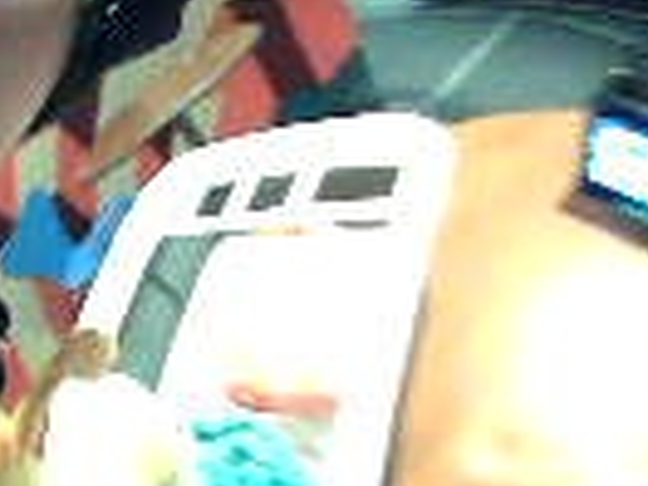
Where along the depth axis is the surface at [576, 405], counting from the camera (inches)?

8.5 in

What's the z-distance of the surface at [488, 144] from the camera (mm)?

396 mm

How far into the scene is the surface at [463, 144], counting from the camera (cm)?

41.0 cm

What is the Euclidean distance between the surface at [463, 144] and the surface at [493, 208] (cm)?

10.0 cm

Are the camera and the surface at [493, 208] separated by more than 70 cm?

no

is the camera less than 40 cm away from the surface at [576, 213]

yes

